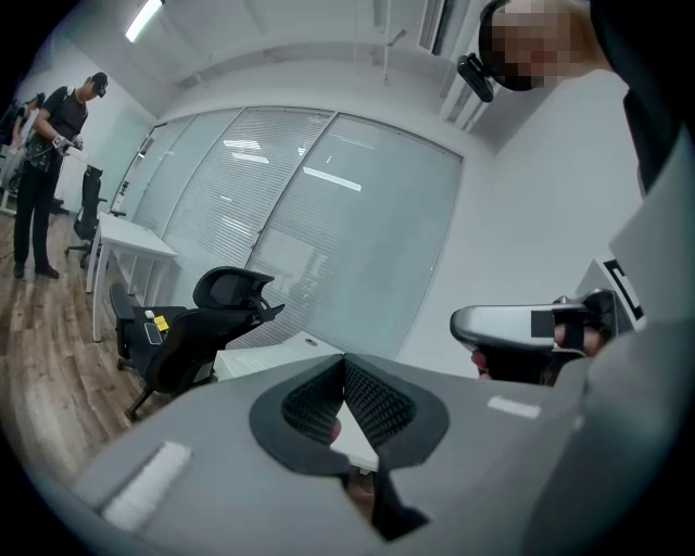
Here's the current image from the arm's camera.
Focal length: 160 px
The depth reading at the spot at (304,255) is 94 centimeters.
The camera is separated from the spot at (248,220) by 96 centimeters.
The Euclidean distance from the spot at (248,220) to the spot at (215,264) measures 38 centimeters.
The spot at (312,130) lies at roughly 103 centimeters from the camera.
